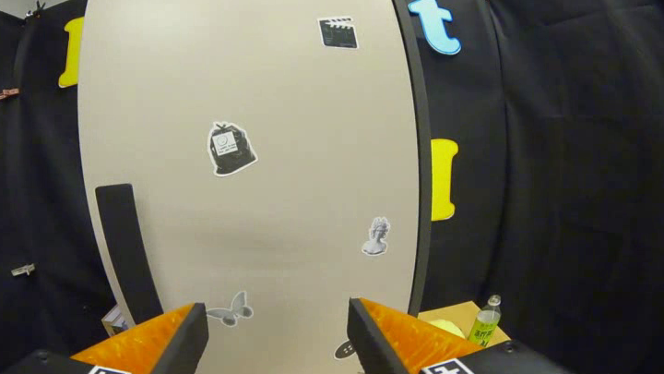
What's the camera depth reading for the point at column 433, row 82 in m? No need to be exact. around 0.95 m
Not the pixel distance, the real one: how far is the point at column 453, row 35 from the point at column 63, row 204 in m? No need to be exact. around 1.46 m
Of the point at column 53, row 181 and the point at column 453, row 35, which one is farther from the camera? the point at column 453, row 35
Estimate the true distance between the point at column 53, row 181 and the point at column 433, row 82. Use m. No need to be exact. around 1.27 m
Would you say the point at column 514, row 112 is behind the point at column 63, row 204, depth-wise, from the camera's view? yes
What depth does the camera see the point at column 444, row 135 at in m? No need to be exact. around 0.99 m
Could you estimate how far the point at column 475, row 89 is from the camera in m? No need to be exact. around 0.98 m
